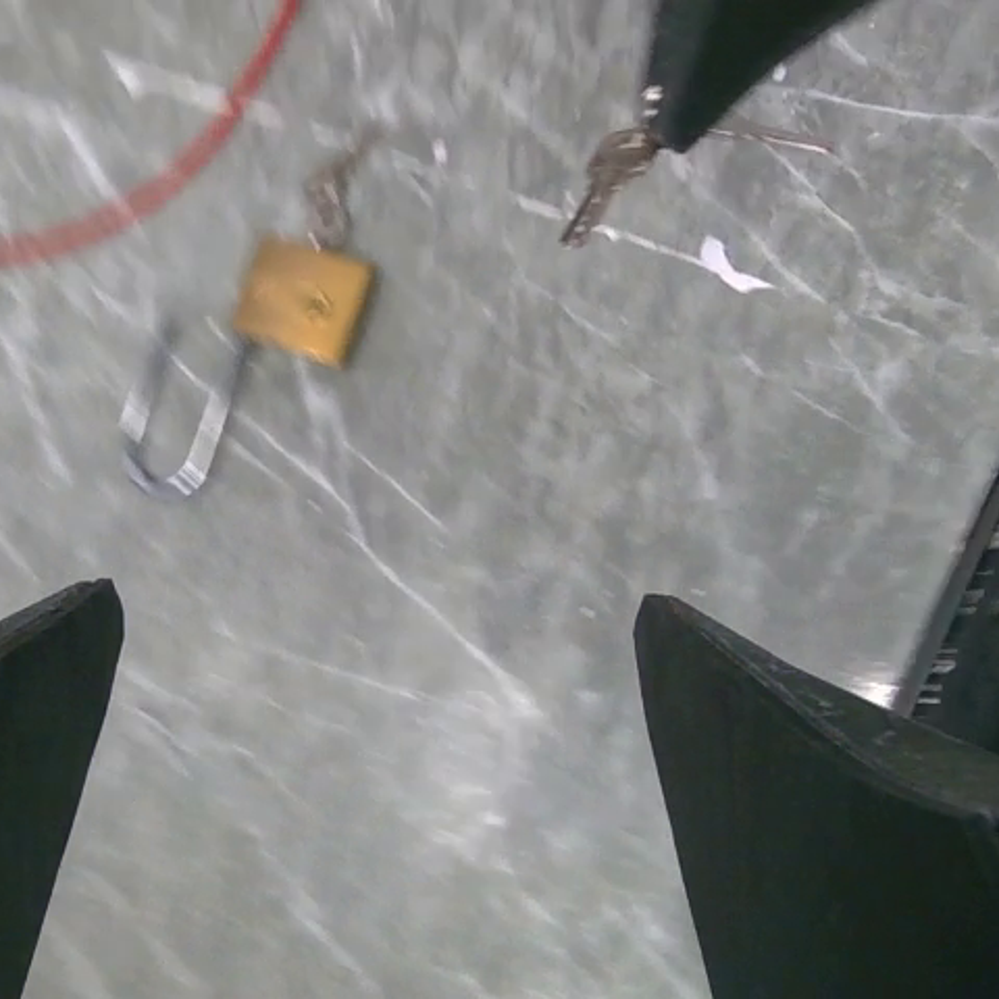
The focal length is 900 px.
gripper aperture needed for the brass padlock at pixel (302, 300)? Reply in plain English.
I'd say 5.7 cm.
Please tell me the depth of the brass padlock at pixel (302, 300) as seen from the camera. Reply in plain English.
It's roughly 39.0 cm from the lens.
